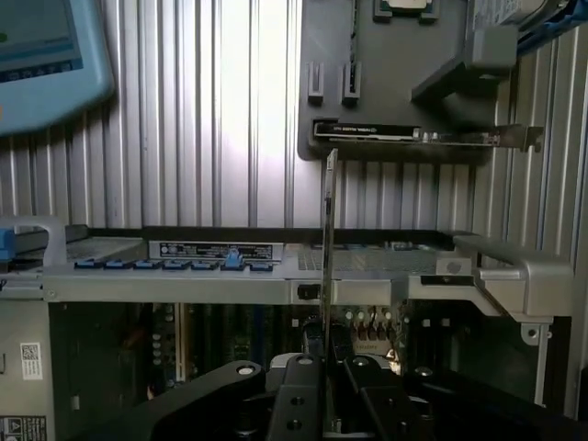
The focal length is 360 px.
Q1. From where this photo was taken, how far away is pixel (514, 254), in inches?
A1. Estimated at 9.9 in.

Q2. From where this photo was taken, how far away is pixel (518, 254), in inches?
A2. Estimated at 9.9 in.

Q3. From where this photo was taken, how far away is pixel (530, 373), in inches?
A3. Estimated at 9.8 in.

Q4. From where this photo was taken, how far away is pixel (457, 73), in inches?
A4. Estimated at 10.6 in.

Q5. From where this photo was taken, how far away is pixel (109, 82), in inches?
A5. Estimated at 13.7 in.

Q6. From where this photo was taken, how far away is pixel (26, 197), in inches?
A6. Estimated at 15.4 in.

